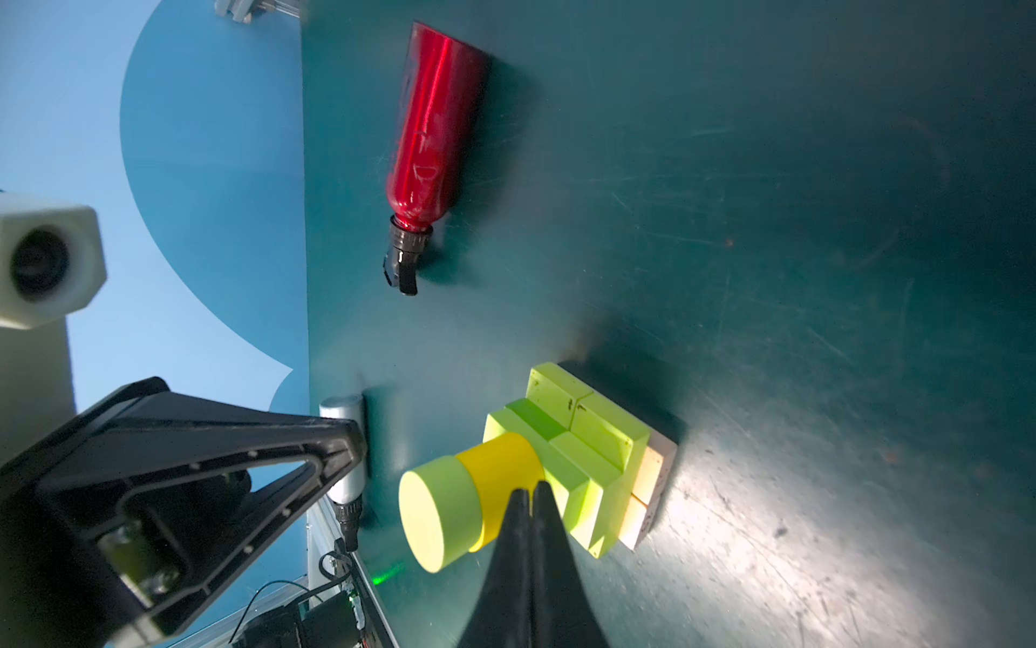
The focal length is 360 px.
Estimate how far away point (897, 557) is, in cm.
11.2
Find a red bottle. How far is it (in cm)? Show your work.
Location: (444, 75)
Edge pixels: (395, 155), (460, 166)
Size in pixels = √((460 − 395)² + (166 − 155)²) = 66 px
True size ≈ 4.1 cm
Depth = focal length × true size ÷ size in pixels = 360 × 4.1 ÷ 66 = 22.4 cm
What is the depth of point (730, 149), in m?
0.137
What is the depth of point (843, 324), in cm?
11.7
